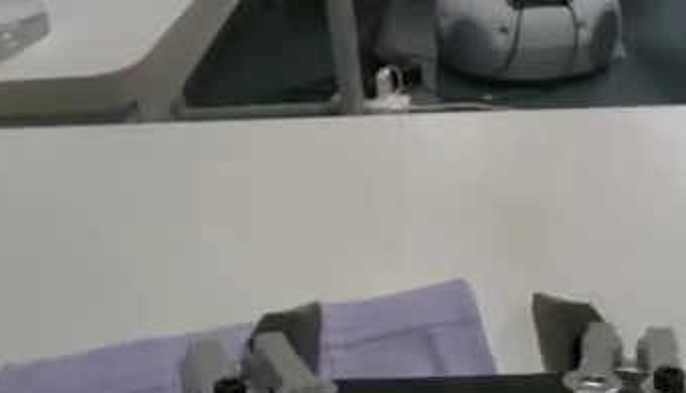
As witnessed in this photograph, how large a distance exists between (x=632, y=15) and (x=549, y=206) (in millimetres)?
2449

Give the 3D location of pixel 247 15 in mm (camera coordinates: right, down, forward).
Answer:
(-368, -722, 2783)

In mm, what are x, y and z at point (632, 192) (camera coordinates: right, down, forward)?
(122, -2, 267)

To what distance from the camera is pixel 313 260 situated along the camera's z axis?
25.8 centimetres

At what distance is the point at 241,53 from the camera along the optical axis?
2.477m

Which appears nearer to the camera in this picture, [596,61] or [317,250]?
[317,250]

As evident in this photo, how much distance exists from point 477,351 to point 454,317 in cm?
1.7

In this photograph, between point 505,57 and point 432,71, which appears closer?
point 505,57

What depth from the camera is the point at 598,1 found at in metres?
1.861

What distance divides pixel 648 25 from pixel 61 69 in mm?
2338

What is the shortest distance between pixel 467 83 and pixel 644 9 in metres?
0.961

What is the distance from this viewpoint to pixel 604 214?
25.8 cm

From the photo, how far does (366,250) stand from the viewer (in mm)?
258

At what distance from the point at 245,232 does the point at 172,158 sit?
0.248 ft

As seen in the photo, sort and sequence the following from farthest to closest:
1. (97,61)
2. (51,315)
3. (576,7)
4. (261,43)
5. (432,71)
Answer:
(261,43) > (432,71) > (576,7) > (97,61) > (51,315)

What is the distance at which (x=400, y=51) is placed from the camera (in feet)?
7.577

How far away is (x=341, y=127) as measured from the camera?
0.336 meters

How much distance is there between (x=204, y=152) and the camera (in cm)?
33.3

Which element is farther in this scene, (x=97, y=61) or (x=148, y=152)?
(x=97, y=61)

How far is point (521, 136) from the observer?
31.1cm

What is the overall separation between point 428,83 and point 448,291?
6.140 ft

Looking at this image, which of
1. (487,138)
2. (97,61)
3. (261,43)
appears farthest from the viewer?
(261,43)

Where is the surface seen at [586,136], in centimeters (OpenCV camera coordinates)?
(11.5, -2.9, 30.5)
